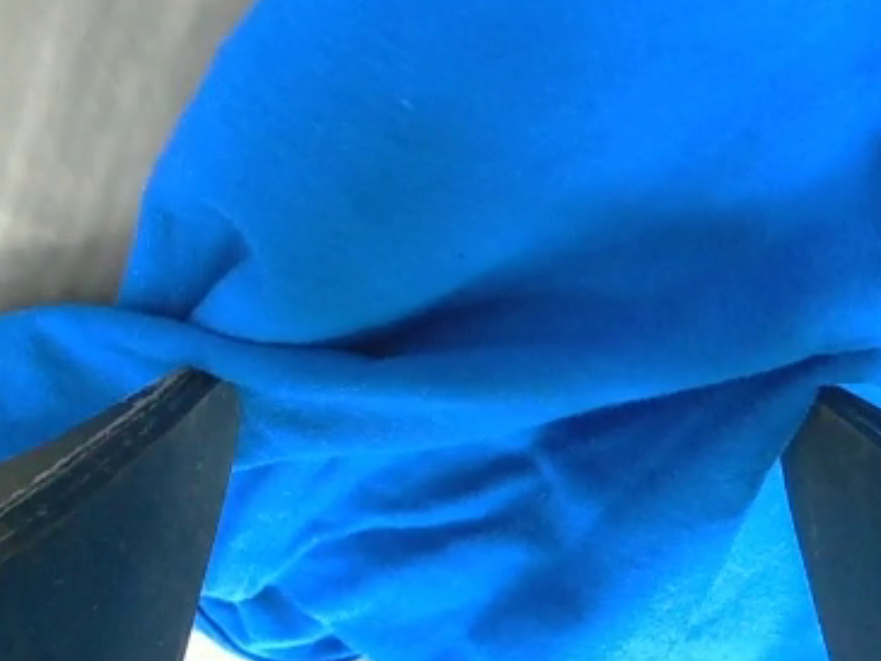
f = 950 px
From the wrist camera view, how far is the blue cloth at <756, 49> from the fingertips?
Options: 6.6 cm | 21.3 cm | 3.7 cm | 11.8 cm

6.6 cm

